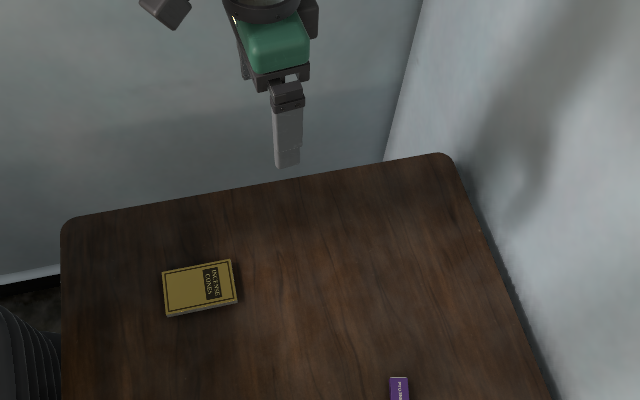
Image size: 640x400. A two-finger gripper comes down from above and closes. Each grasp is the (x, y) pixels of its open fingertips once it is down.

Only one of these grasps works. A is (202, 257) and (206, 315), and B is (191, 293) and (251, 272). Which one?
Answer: A

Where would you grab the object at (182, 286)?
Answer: [[196, 260], [204, 317]]

